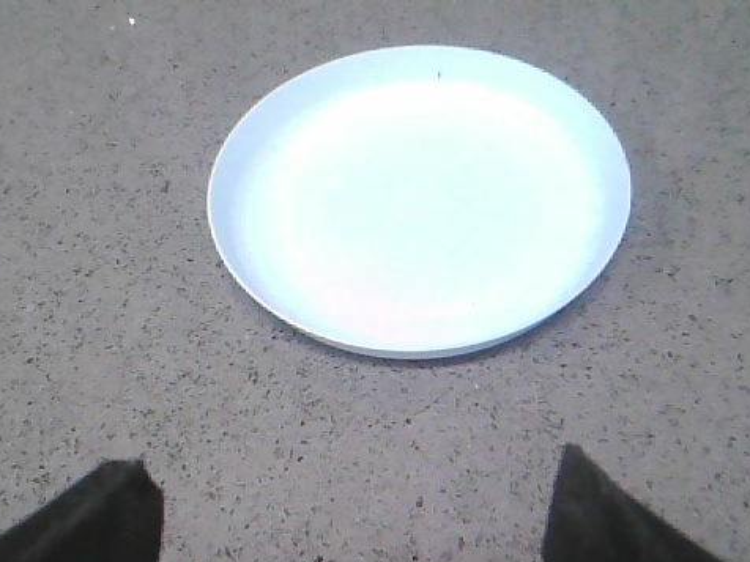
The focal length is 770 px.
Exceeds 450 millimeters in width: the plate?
no
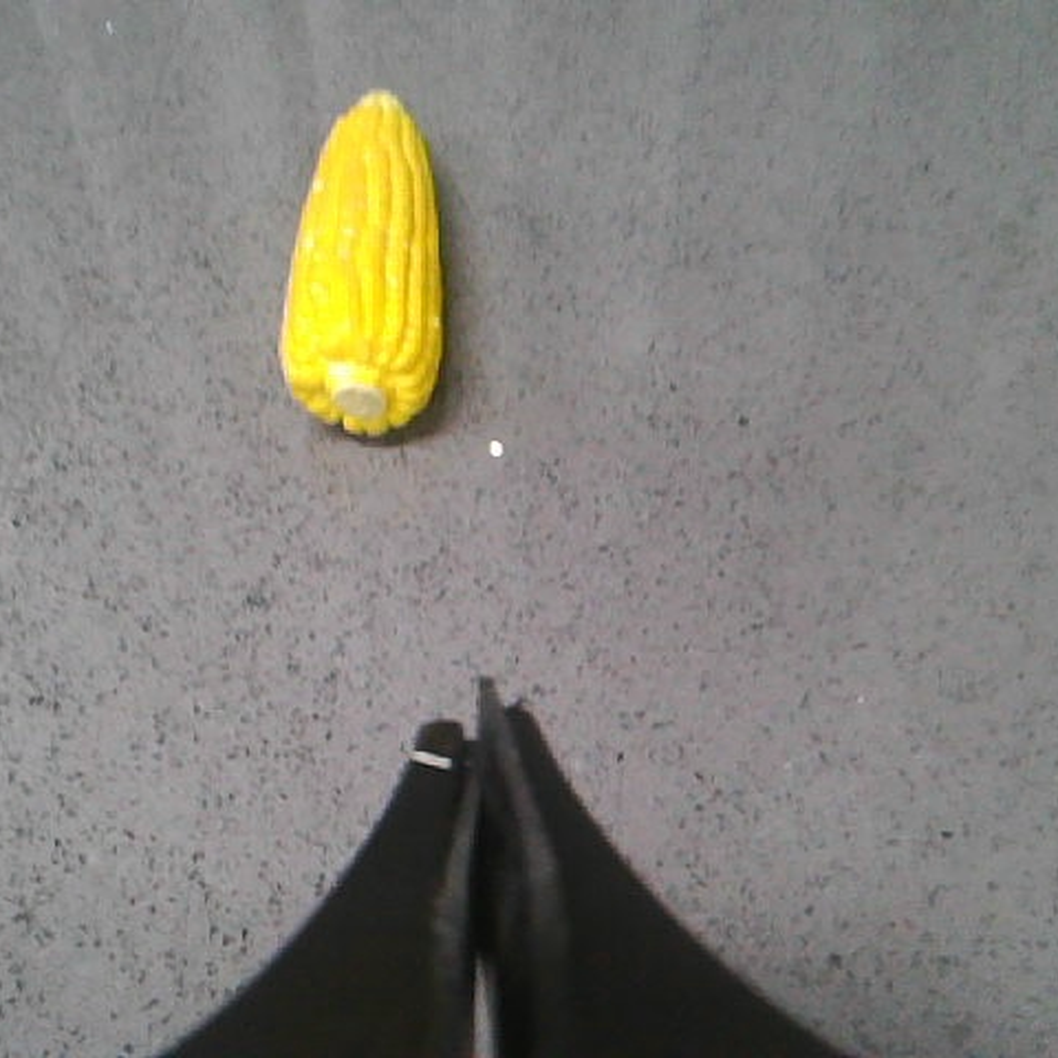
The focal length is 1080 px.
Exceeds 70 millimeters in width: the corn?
no
